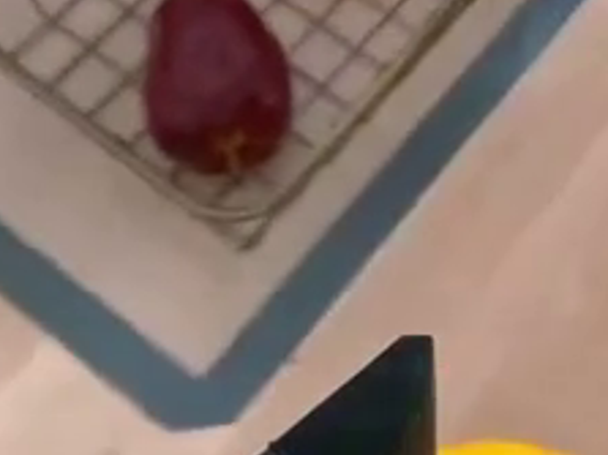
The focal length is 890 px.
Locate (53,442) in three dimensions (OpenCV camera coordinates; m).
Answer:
(-0.104, 0.092, 0.399)

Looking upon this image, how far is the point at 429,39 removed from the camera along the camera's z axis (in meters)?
0.46

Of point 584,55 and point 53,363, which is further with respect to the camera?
point 584,55

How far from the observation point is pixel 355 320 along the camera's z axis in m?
0.41

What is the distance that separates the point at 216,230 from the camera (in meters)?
0.43

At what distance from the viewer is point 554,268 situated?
41.5 centimetres

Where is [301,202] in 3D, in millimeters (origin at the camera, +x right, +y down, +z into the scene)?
(0, -12, 431)

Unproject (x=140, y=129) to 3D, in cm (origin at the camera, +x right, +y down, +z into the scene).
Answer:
(-7.6, -4.7, 44.3)

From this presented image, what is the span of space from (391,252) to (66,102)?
0.17 metres

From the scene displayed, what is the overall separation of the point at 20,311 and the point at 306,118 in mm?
158

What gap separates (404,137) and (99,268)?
0.512 feet

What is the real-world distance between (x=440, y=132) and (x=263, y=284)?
116 mm

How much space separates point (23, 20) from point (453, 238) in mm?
240

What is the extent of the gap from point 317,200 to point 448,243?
6.6cm

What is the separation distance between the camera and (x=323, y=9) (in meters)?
0.47

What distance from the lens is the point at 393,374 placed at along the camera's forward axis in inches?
3.63

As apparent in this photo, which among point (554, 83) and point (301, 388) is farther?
point (554, 83)

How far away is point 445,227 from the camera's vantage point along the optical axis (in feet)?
1.39

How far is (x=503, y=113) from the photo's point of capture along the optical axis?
1.452ft

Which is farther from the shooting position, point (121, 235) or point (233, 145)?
point (121, 235)

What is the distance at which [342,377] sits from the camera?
15.84 inches
